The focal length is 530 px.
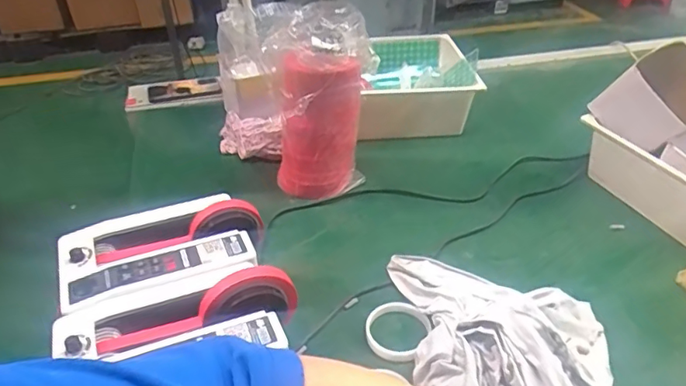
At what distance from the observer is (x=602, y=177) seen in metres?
0.938

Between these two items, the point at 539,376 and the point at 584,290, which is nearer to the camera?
the point at 539,376

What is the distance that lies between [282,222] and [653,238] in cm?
58.9

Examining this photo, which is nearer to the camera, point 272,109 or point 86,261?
point 86,261

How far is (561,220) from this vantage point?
0.880 metres

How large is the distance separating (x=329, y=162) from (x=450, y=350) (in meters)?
0.396

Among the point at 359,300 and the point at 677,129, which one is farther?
the point at 677,129

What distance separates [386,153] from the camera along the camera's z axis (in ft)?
3.467

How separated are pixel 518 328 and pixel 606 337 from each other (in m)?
0.171

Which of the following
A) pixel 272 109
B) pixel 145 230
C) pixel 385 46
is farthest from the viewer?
pixel 385 46

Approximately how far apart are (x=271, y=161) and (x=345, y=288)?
0.367m

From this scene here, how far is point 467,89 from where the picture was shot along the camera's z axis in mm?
1044

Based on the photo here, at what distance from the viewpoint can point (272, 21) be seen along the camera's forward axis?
43.13 inches

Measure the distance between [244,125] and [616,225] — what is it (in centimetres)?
67.7

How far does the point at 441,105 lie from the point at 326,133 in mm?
323

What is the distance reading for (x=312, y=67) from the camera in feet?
2.634

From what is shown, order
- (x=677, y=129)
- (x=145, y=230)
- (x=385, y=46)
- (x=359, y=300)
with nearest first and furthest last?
(x=145, y=230) < (x=359, y=300) < (x=677, y=129) < (x=385, y=46)

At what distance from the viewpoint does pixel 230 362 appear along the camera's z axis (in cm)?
27.6

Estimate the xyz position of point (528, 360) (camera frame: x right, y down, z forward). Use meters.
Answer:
(0.205, 0.184, 0.589)

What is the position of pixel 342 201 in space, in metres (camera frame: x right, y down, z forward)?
(-0.001, 0.015, 0.916)

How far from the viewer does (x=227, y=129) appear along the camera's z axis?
106.5 cm

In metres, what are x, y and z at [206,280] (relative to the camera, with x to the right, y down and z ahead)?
(-0.148, 0.094, 0.576)

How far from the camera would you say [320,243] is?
83.1cm
